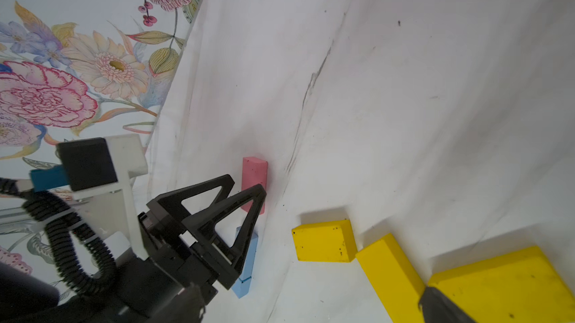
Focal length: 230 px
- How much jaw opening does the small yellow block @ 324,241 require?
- 3.3 centimeters
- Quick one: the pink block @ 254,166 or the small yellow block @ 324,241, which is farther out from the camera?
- The pink block
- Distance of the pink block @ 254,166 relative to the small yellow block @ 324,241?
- 11.7 centimeters
